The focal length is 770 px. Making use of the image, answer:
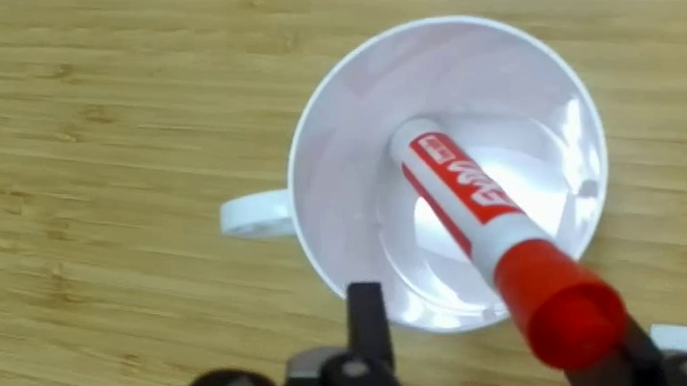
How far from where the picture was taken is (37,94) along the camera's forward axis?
0.32 meters

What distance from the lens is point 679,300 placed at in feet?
0.77

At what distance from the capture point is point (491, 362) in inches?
9.85

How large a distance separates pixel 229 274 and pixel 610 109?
0.14 metres

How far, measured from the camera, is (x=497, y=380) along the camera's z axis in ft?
0.82

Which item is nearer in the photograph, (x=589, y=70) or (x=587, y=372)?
(x=587, y=372)

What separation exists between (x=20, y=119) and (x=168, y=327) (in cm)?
11.0

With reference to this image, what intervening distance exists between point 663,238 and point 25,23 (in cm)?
26.1

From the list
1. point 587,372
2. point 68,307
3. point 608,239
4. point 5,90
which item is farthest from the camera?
point 5,90

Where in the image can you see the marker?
(494, 226)

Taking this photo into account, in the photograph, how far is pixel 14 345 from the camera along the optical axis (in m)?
0.30

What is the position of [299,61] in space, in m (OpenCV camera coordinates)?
(-0.016, -0.048, 0.285)

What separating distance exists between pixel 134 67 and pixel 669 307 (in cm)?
21.3

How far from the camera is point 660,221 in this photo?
24.1 centimetres

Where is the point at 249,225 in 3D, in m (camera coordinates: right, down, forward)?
(-0.024, 0.009, 0.197)

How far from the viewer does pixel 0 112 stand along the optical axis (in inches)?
12.65

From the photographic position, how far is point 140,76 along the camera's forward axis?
0.30 metres

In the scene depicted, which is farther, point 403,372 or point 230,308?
point 230,308
